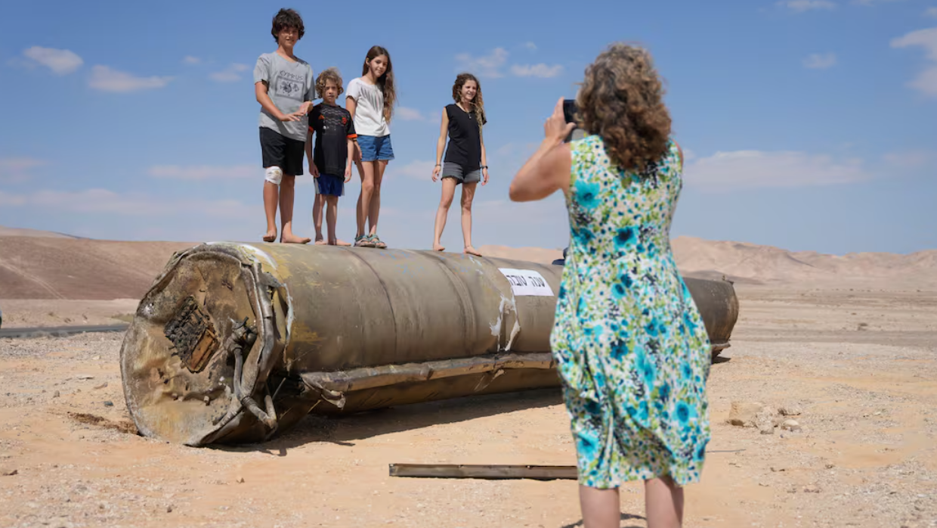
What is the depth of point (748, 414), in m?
6.209
